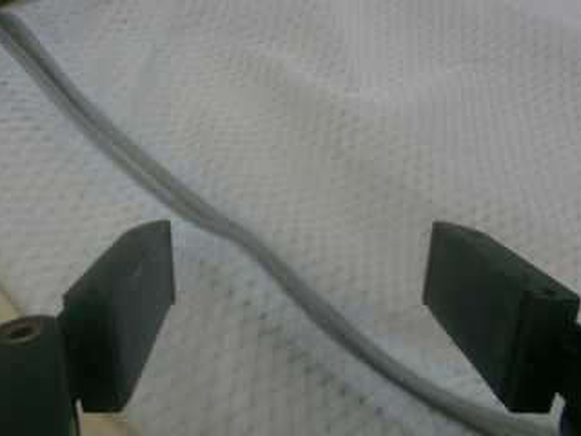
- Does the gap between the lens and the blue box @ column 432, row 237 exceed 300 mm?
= Not in the image.
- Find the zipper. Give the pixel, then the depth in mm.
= column 244, row 237, 160 mm
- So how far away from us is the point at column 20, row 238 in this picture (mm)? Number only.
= 153
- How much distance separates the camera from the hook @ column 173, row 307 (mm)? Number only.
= Not in this picture.
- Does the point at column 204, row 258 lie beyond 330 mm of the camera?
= Nope.
